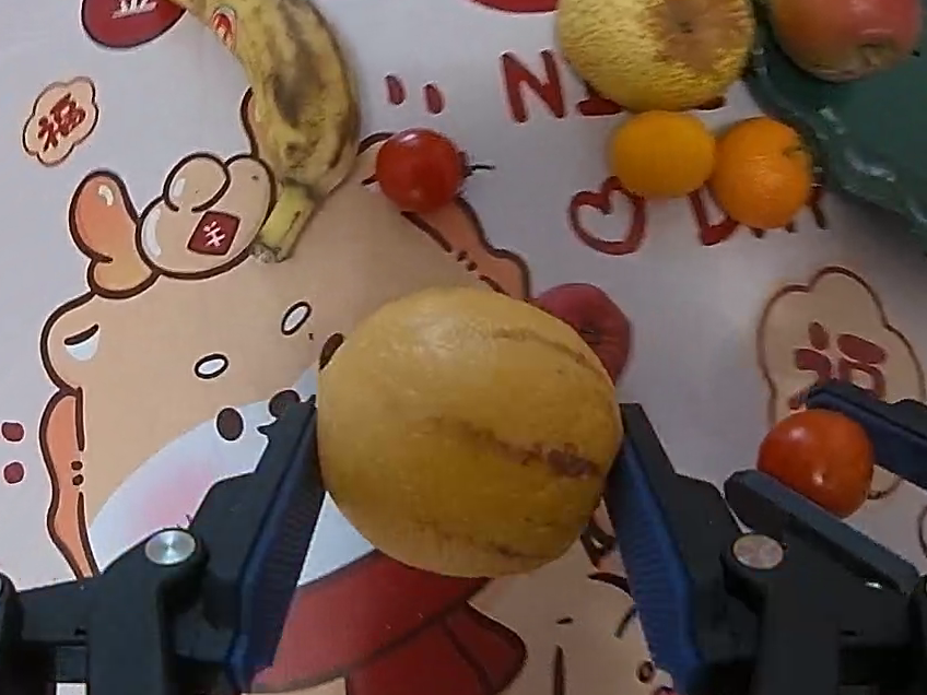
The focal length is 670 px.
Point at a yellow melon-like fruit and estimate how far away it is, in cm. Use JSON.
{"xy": [467, 411], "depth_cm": 9.4}
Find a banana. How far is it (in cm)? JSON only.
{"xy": [260, 12], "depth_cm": 21.3}
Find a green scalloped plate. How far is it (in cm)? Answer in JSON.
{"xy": [898, 136], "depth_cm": 25.0}
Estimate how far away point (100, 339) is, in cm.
20.3
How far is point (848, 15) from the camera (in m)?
0.21
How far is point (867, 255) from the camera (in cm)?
23.6
